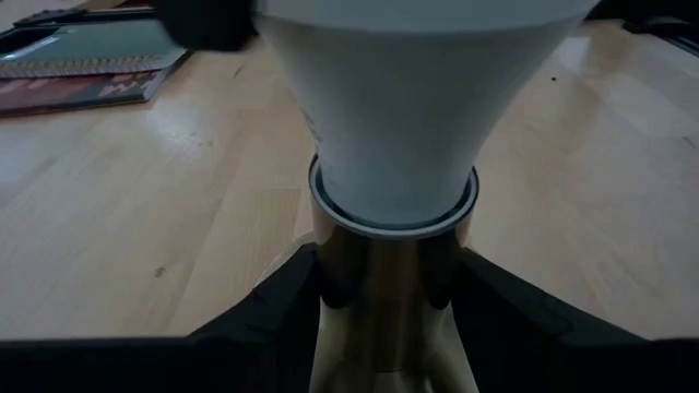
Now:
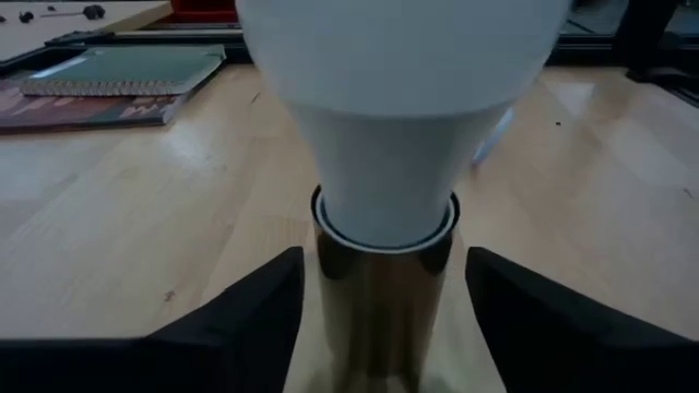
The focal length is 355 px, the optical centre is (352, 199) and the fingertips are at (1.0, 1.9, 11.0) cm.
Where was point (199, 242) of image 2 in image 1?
[187, 219]
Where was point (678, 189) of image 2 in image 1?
[678, 137]
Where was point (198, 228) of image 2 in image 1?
[185, 205]
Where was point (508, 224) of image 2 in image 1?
[508, 181]
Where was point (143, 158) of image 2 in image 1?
[125, 137]
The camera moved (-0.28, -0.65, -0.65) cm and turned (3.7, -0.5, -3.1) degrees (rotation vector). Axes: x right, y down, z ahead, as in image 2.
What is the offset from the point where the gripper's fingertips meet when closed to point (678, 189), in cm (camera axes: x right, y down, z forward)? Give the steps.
Same point in image 1: (678, 137)
Lens distortion: small
With the camera's turn undone = (678, 137) rotated by (-3.7, 0.5, 3.1) degrees = (684, 178)
Shift in y = 178 - 189 = -11 px
Pixels from centre = 178 - 199 = -21 px
Depth = (focal length * move down - pixels from centre * move ahead) / shift = (355 * (-0.65) - (-21) * (-0.65)) / (-11) = (-230.75 - 13.65) / (-11) = -244.4 / (-11) = 22.2 cm
Right of the camera: about 20.7 cm
Down from the camera: about -0.6 cm
From the fingertips = (right, down, depth) - fingertips = (20.7, -0.6, 22.2) - (1.0, 1.9, 11.0) = (19.7, -2.5, 11.2) cm
Would closing now pinch that exact spot? no
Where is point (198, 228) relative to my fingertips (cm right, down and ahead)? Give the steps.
Same point in image 1: (185, 205)
Lens distortion: small
With the camera's turn undone = (185, 205) rotated by (-3.7, 0.5, 3.1) degrees = (188, 219)
Shift in x = 188 - 198 = -10 px
Pixels from centre = 188 - 352 = -164 px
Depth = (focal length * move right - pixels from centre * move ahead) / shift = (355 * (-0.28) - (-164) * (-0.65)) / (-10) = (-99.4 - 106.6) / (-10) = -206 / (-10) = 20.6 cm
Right of the camera = (x - centre x) * depth / focal length = (198 - 352) * 20.6 / 355 = -8.9 cm
Down from the camera = (y - centre y) * depth / focal length = (228 - 199) * 20.6 / 355 = 1.7 cm
From the fingertips = (right, down, depth) - fingertips = (-8.9, 1.7, 20.6) - (1.0, 1.9, 11.0) = (-9.9, -0.2, 9.6) cm
Would closing now pinch that exact spot? no
